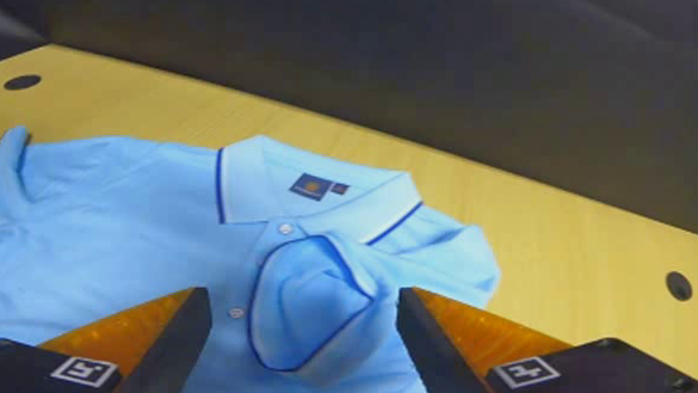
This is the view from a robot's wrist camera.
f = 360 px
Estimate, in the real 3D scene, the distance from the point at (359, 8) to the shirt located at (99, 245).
roughly 30.0 centimetres
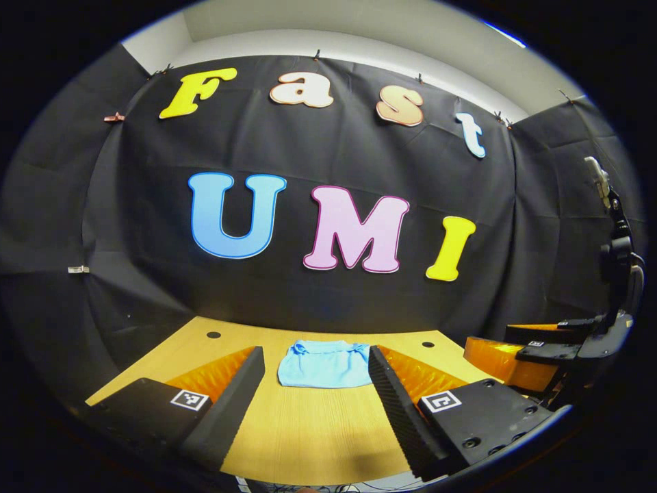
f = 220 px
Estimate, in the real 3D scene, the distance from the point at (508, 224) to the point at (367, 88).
roughly 93.9 centimetres
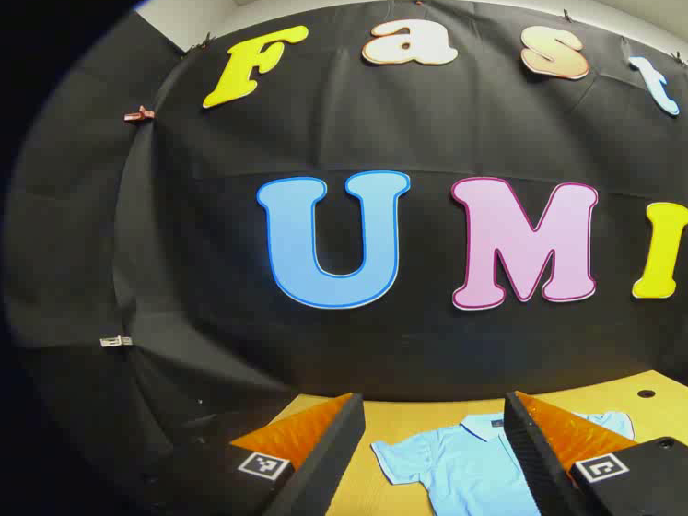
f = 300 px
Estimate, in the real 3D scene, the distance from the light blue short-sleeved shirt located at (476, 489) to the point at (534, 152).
roughly 76.2 centimetres
